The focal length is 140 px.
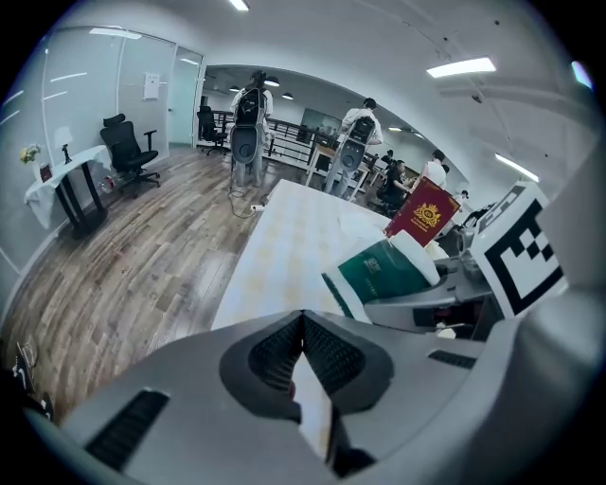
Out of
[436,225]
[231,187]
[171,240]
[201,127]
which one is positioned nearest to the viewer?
[436,225]

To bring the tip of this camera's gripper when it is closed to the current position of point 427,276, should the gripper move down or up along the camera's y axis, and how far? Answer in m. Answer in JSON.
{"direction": "up", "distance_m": 0.020}

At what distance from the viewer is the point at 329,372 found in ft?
0.229

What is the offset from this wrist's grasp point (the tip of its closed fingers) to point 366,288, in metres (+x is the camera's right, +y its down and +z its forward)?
(0.060, -0.003, 0.033)

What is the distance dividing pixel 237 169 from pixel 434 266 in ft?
7.004

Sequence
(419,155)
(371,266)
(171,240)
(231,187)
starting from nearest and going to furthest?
(371,266)
(171,240)
(231,187)
(419,155)

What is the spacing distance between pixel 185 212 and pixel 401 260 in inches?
68.81

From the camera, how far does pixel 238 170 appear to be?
1.709 m

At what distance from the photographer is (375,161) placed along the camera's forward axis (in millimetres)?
2866

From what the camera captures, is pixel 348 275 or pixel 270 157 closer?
pixel 348 275

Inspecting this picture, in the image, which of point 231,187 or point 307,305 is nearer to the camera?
point 307,305

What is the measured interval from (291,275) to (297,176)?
9.518 ft

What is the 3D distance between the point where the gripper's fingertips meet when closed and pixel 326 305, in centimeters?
12.6

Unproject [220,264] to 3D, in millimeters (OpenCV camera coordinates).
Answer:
(-628, 169, 978)

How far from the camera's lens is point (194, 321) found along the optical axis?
65.8 centimetres

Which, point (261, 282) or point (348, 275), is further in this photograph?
point (261, 282)

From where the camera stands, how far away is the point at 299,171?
304.7cm

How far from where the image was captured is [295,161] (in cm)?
333.4

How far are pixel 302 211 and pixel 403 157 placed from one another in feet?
19.349

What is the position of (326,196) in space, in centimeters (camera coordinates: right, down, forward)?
(9.3, -19.1, 57.4)

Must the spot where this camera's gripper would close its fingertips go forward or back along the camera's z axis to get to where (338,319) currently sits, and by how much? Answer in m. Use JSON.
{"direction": "back", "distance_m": 0.024}

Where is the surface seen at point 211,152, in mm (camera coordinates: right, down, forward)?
(-2158, -2121, 2678)

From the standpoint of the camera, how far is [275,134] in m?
2.257

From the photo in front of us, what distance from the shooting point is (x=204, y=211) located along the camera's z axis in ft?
4.306

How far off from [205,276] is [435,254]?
134.9cm

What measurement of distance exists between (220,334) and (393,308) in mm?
138

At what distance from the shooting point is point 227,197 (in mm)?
1597
